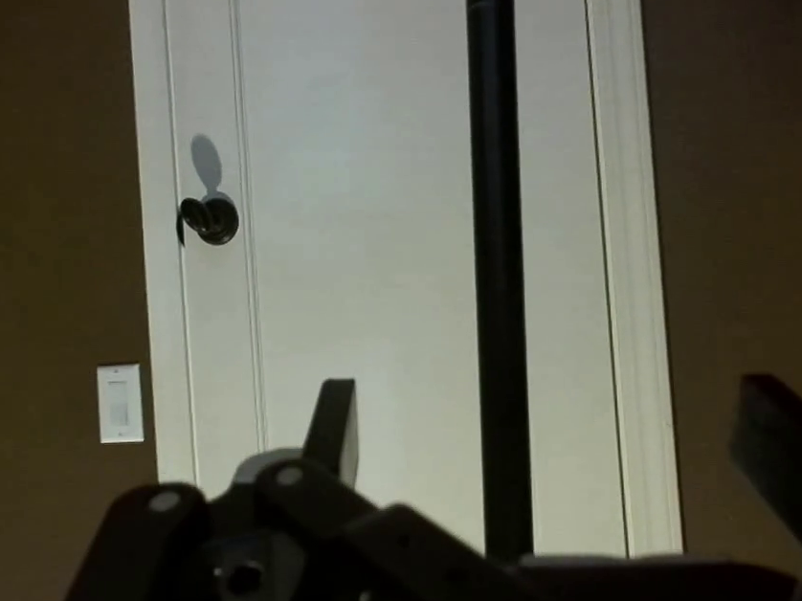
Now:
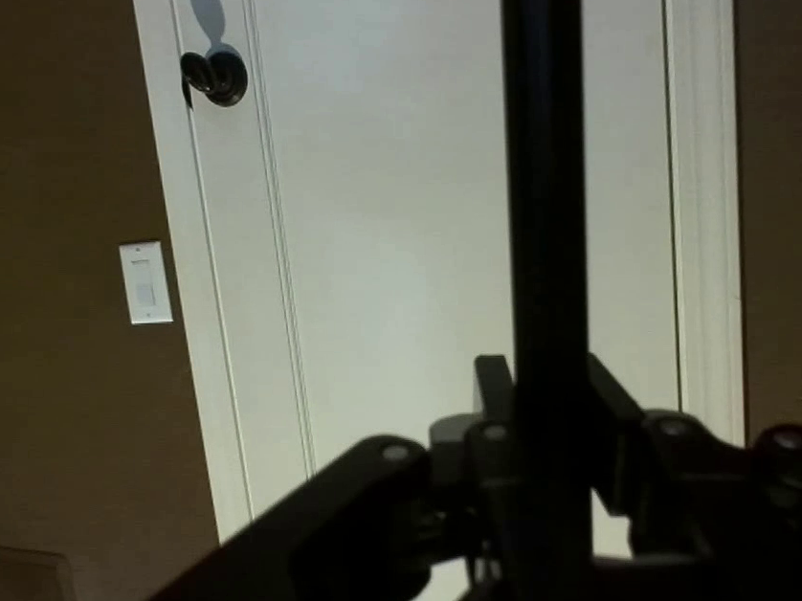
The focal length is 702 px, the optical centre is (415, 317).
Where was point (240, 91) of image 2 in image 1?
[231, 232]
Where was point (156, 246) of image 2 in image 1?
[135, 368]
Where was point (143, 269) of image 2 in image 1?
[119, 390]
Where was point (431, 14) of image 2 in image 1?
[405, 178]
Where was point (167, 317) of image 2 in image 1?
[139, 436]
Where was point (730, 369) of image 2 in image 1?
[667, 490]
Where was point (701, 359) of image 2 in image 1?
[642, 480]
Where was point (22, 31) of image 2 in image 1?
[26, 169]
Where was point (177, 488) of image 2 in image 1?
out of view
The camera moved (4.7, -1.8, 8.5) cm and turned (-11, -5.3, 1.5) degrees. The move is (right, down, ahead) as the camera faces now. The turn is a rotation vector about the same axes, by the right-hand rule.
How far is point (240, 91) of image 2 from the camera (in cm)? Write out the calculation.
Same point in image 1: (231, 232)
Lens distortion: small
Without the rotation = (231, 232) rotated by (11, 5.3, -1.5) degrees = (289, 98)
Parallax in x = 289 - 240 = 49 px
Pixels from centre = 289 - 415 = -126 px
Depth = (focal length × move right - pixels from centre × move ahead) / parallax = (702 × 4.7 - (-126) × 8.5) / 49 = (3299.4 - (-1071)) / 49 = 4370.4 / 49 = 89.2 cm
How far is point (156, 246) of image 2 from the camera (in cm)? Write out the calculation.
Same point in image 1: (135, 368)
Lens distortion: small
Without the rotation = (135, 368) rotated by (11, 5.3, -1.5) degrees = (207, 239)
Parallax in x = 207 - 156 = 51 px
Pixels from centre = 207 - 415 = -208 px
Depth = (focal length × move right - pixels from centre × move ahead) / parallax = (702 × 4.7 - (-208) × 8.5) / 51 = (3299.4 - (-1768)) / 51 = 5067.4 / 51 = 99.4 cm
